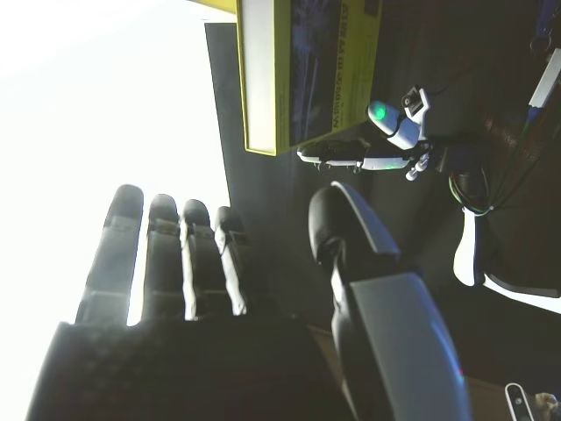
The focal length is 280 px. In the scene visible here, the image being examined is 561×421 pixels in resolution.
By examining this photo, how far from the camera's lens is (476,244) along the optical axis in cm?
47.1

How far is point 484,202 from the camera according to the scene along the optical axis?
0.42 metres

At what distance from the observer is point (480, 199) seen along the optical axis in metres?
0.42

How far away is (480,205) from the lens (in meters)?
0.42

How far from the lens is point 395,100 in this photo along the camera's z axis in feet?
1.89

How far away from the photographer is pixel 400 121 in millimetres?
357
